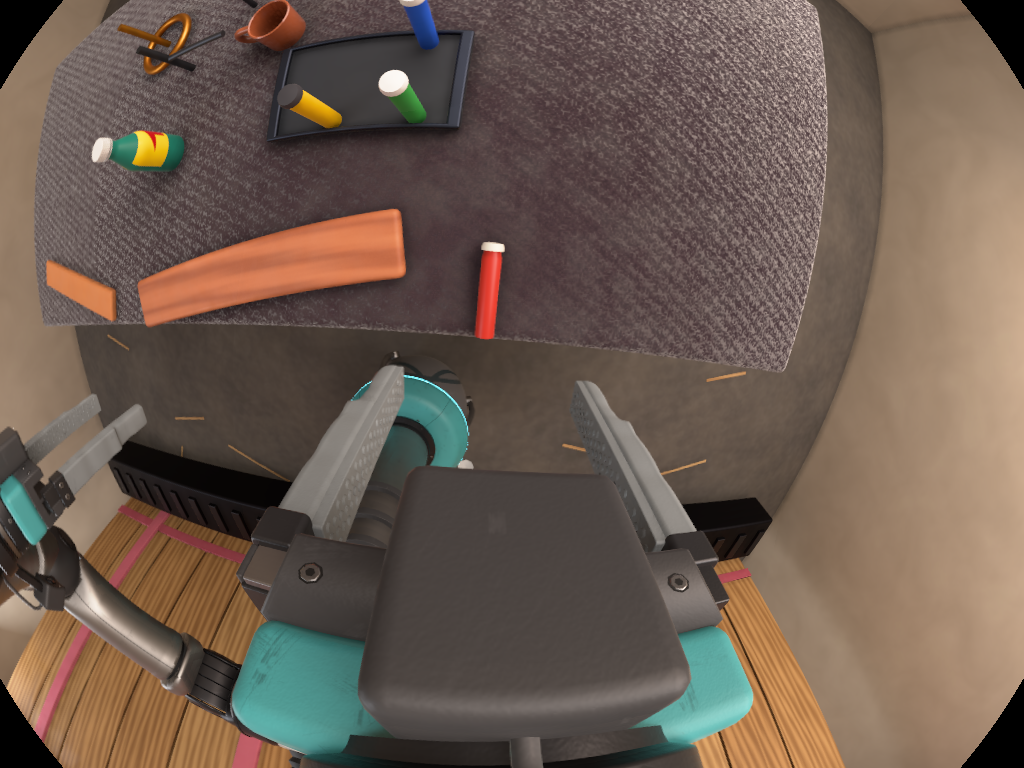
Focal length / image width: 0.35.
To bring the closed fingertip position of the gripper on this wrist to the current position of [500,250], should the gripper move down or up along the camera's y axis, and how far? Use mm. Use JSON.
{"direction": "up", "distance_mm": 145}

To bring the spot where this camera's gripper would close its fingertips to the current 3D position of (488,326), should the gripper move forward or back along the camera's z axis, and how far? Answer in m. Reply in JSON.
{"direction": "forward", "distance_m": 0.229}

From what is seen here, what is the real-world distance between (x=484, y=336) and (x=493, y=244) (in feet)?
0.342

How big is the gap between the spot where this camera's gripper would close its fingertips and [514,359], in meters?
1.109

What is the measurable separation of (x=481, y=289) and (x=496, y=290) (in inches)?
0.65

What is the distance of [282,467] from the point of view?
1.430 meters

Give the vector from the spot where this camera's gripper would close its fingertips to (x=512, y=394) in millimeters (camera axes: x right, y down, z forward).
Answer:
(13, 37, 1164)

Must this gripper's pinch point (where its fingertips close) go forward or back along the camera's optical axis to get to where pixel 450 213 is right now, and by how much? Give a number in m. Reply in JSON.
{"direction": "forward", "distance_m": 0.192}

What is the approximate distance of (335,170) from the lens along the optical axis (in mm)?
325

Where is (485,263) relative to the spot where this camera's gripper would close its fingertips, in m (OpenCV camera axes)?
(-0.018, -0.132, 0.199)

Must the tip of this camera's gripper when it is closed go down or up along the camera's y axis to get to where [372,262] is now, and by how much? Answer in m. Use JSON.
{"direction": "up", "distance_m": 0.138}

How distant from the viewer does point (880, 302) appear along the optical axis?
111.5 centimetres

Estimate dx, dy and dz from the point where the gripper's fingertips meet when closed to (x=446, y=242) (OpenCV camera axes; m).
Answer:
(-0.063, -0.161, 0.206)

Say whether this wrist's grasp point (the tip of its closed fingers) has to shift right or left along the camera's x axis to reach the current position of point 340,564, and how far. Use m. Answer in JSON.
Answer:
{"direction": "left", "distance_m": 0.019}

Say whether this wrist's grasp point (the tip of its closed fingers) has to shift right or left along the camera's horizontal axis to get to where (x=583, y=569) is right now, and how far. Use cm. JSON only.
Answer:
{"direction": "right", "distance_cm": 1.9}

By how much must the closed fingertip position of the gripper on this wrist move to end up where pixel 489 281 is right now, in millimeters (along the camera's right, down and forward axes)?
(-13, -113, 206)

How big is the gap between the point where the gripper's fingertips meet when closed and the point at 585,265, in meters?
0.283

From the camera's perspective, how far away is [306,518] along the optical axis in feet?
0.225

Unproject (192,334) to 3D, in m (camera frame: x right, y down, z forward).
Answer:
(-1.421, -0.220, 1.122)

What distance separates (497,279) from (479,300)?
0.102ft
